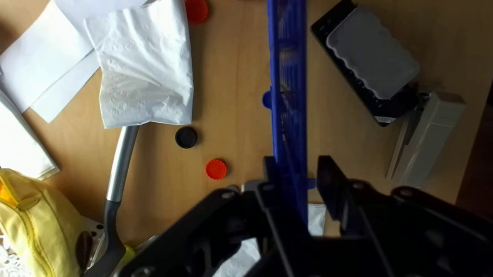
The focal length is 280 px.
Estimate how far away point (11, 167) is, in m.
0.428
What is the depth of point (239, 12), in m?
0.357
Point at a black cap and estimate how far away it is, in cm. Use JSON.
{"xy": [186, 137], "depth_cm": 39.4}
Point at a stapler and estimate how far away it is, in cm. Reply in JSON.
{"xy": [427, 139], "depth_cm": 33.7}
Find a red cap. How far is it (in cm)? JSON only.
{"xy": [216, 169], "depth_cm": 40.7}
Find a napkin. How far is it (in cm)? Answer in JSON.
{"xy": [146, 69], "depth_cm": 37.4}
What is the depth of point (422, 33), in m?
0.356
